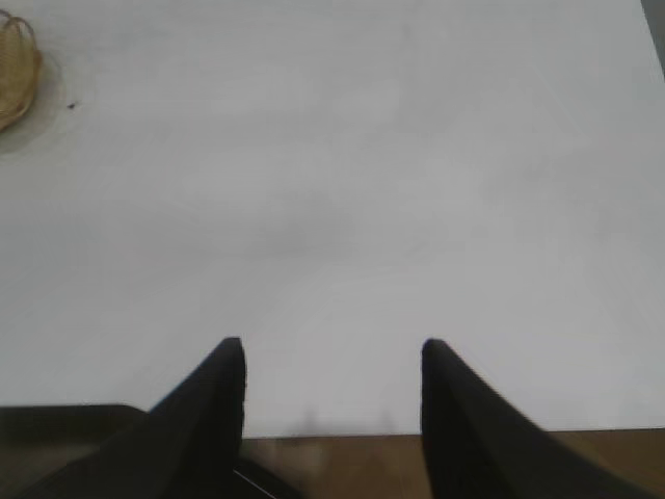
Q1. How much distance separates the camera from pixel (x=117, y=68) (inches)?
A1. 16.9

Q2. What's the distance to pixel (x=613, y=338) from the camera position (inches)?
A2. 13.9

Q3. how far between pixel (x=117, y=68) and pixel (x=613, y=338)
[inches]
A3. 16.4

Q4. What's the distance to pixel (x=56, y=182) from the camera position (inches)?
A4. 15.5

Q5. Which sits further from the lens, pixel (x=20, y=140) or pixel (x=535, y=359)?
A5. pixel (x=20, y=140)

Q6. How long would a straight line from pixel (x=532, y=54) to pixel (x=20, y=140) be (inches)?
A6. 16.1

